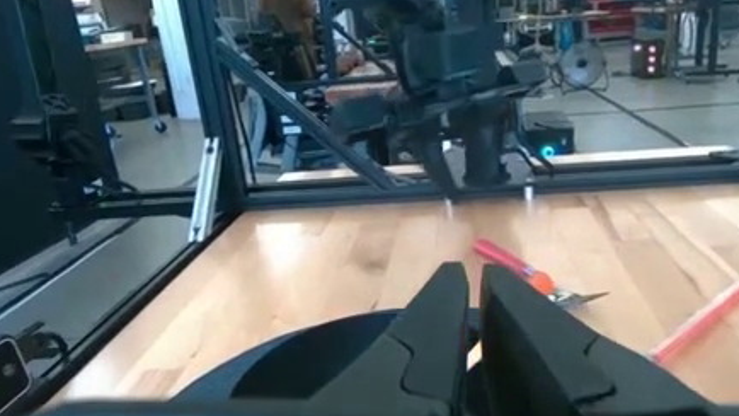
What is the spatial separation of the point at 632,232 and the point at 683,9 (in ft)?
13.651

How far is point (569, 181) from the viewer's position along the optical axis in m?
0.706

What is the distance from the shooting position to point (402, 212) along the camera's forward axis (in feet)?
2.316

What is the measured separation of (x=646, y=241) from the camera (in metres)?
0.553

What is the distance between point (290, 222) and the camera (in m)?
0.717

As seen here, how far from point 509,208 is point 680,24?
13.475 ft

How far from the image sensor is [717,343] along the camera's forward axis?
38.3 centimetres

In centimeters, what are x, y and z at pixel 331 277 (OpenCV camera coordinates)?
(-3.7, 6.9, 56.1)

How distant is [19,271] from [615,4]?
13.279 ft

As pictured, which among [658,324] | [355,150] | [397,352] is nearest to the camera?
[397,352]

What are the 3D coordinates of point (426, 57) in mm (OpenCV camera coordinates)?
(48, -124, 448)

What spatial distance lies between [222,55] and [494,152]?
359mm

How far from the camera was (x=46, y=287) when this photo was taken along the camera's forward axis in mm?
2176

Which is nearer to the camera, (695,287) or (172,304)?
(695,287)

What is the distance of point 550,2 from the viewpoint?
13.019 feet

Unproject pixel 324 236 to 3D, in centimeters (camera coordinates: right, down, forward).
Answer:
(-5.1, 3.3, 66.2)

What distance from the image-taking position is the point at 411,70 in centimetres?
45.3

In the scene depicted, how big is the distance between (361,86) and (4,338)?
1.317 meters

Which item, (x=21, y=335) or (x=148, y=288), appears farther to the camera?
(x=148, y=288)

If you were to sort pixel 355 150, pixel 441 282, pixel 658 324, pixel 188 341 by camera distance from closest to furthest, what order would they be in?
pixel 441 282 < pixel 658 324 < pixel 188 341 < pixel 355 150

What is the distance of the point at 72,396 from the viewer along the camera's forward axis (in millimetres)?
422

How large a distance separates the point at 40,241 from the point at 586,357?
2682 millimetres
